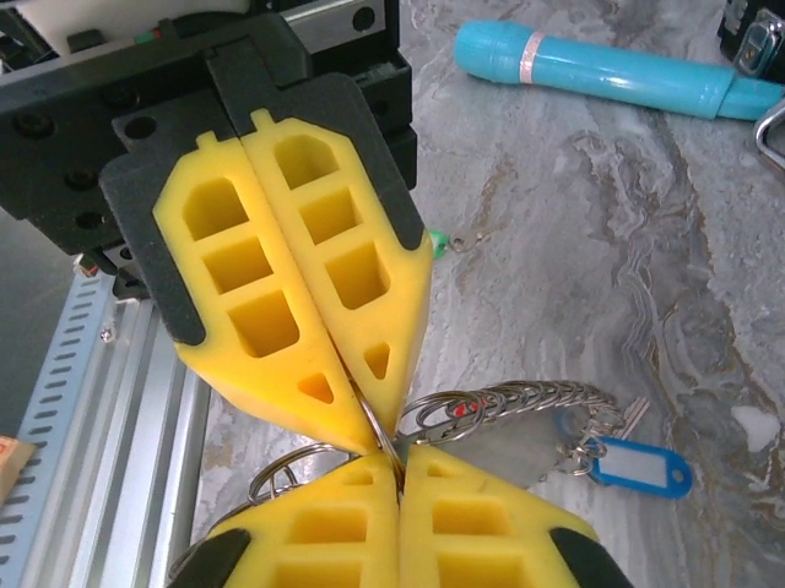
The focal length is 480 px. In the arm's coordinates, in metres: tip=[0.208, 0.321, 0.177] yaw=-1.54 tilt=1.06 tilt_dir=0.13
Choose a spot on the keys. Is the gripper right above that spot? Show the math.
Keys: pixel (638, 466)
Going straight down, the gripper lands at: (462, 563)
Error right in the image ≈ 0.084 m
Error up in the image ≈ 0.034 m
Image right, in the arm's axes = (cos(yaw), sin(yaw)) = (cos(-1.54), sin(-1.54)) = (0.031, -1.000)
Image up, in the arm's axes = (-sin(yaw), cos(yaw)) = (1.000, 0.031)
Move = error right × image right + error up × image up = 0.084 × (0.031, -1.000) + 0.034 × (1.000, 0.031) = (0.037, -0.083) m
Goal = tip + move = (0.208, 0.321) + (0.037, -0.083) = (0.245, 0.238) m
Distance to move = √(0.037² + (-0.083)²) = 0.091 m
Lined up (within 0.02 m)? 0.091 ≥ 0.02, so no
